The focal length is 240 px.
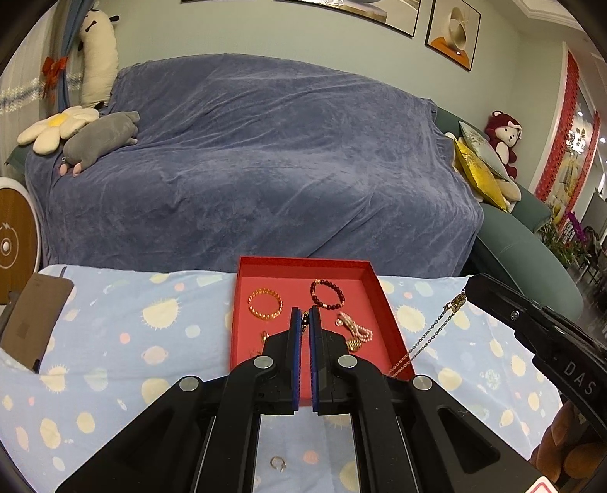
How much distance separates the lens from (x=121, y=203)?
0.67 meters

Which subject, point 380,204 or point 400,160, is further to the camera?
point 400,160

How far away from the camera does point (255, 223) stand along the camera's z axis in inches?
31.66

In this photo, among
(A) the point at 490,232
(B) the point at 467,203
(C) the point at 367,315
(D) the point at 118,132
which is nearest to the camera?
(C) the point at 367,315

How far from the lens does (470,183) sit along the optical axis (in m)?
1.13

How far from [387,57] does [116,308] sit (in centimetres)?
183.7

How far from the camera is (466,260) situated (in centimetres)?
104.6

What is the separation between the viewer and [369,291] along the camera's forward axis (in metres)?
0.43

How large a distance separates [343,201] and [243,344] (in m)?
0.64

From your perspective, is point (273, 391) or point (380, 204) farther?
point (380, 204)

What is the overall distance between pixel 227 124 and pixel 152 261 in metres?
0.69

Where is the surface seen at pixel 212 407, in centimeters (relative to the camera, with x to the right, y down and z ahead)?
(-3.0, 5.1, 6.0)

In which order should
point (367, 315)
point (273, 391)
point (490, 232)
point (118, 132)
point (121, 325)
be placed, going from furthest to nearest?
point (490, 232), point (118, 132), point (367, 315), point (121, 325), point (273, 391)

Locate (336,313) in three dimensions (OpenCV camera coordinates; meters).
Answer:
(0.057, 0.114, 0.394)

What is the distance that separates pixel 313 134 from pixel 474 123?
1540 millimetres

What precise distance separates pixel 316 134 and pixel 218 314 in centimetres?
97.6

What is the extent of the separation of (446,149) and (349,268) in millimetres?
1317

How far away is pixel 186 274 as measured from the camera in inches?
15.65

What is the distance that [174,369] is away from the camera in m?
0.26

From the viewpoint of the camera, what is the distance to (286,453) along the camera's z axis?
0.677ft

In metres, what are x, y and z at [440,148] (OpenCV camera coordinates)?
(0.862, -0.631, 1.243)

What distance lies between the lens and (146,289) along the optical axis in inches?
13.68

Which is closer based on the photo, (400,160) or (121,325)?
(121,325)
